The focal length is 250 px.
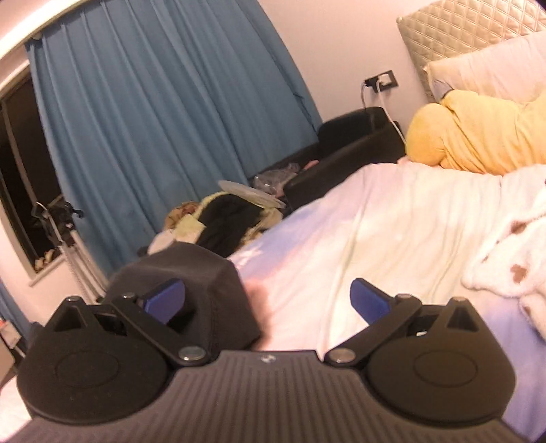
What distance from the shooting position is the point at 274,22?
138.4 centimetres

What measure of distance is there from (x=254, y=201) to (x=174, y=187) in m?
0.558

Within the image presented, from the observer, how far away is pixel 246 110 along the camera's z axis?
1506 millimetres

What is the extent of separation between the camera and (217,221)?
1077mm

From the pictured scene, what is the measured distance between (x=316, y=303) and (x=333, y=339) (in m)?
0.074

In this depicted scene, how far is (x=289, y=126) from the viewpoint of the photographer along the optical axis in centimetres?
163.1

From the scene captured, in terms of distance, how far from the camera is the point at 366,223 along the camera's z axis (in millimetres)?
423

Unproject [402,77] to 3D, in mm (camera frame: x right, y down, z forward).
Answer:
(629, -672, 935)

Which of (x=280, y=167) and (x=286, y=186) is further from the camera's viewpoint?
(x=280, y=167)

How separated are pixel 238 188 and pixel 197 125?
0.553 metres

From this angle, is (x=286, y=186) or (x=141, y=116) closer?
(x=286, y=186)

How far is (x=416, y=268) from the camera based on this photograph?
0.286m

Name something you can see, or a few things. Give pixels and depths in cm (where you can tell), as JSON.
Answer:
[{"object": "yellow plush", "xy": [478, 136], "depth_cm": 40.5}, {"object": "sheet", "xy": [375, 239], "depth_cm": 37.5}, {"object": "black sofa", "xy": [351, 147], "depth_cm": 99.8}, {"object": "white fleecy blanket", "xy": [512, 266]}, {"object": "pillow", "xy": [495, 72]}]

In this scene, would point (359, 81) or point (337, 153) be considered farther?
point (359, 81)

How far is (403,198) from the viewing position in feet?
1.398

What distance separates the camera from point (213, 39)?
4.341 feet

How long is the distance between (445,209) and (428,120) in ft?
1.209

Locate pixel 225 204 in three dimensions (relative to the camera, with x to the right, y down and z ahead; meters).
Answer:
(-0.197, -0.072, 1.143)
